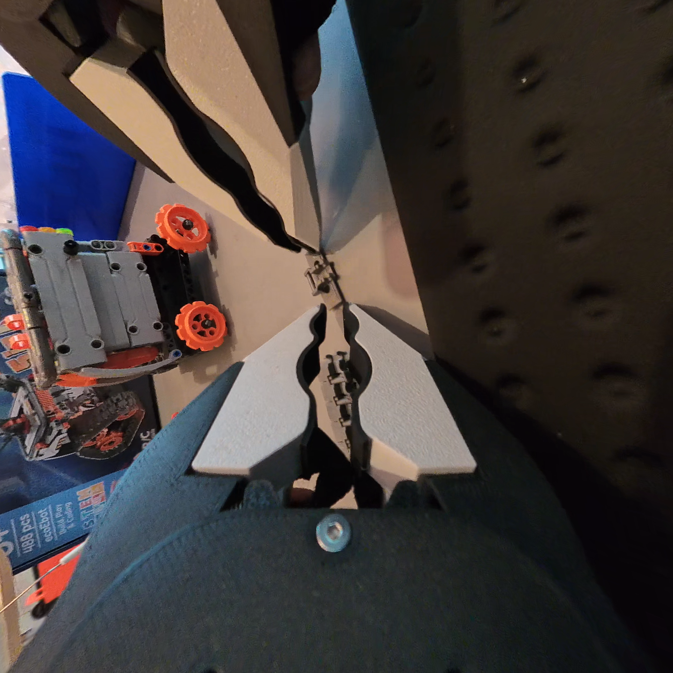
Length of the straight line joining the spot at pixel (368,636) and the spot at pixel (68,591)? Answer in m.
The distance is about 0.048 metres.
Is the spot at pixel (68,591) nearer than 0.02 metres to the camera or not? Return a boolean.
false
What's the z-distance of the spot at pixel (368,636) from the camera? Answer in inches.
I'd say 1.5 inches.
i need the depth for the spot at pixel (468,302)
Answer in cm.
9.5 centimetres, roughly.
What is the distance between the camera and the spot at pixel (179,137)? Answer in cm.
Depth: 10.2 centimetres.
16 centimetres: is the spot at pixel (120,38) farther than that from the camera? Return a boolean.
false
